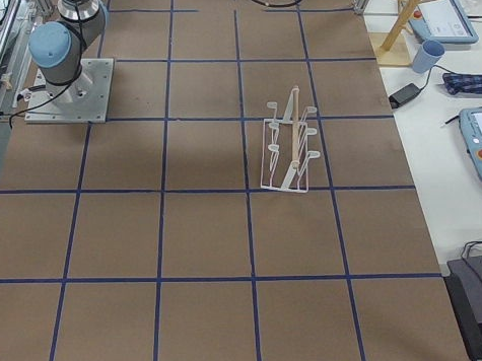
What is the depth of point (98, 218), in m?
1.027
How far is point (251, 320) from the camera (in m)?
0.899
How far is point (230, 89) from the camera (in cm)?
123.5
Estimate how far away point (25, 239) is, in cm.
99.9
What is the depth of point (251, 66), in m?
1.285
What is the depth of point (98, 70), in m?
1.265
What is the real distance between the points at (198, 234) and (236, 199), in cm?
14.7
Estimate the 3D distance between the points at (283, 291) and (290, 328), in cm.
8.1
